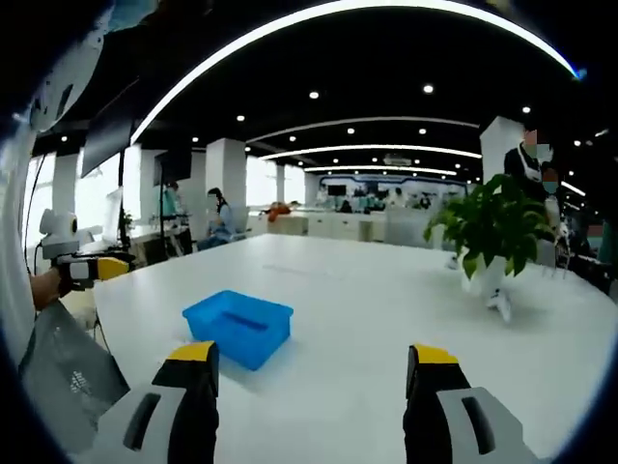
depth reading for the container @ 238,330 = 0.32 metres.
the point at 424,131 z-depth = 3.30 metres.
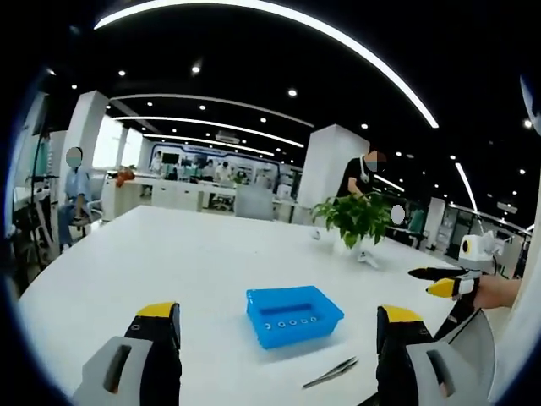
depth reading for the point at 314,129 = 3.85 metres.
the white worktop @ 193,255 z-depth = 0.52 metres.
